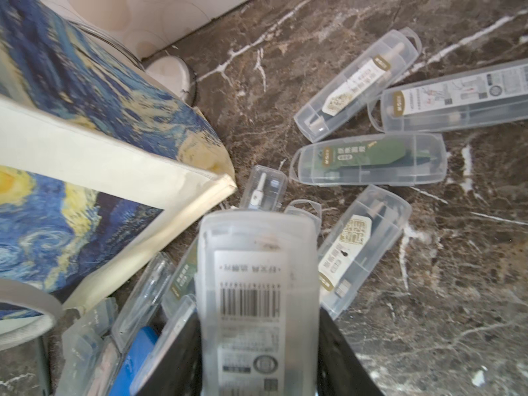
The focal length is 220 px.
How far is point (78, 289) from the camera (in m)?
0.29
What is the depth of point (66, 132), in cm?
13.6
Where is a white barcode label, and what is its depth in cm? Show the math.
Pixel: (489, 84)
Edge pixels: (478, 74), (483, 101)
Span in pixels = √((483 - 478)² + (101 - 74)²) = 27 px
True span ≈ 2.3 cm
Distance = focal length · true span / span in pixels = 220 · 2.3 / 27 = 18.7 cm
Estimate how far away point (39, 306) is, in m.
0.19
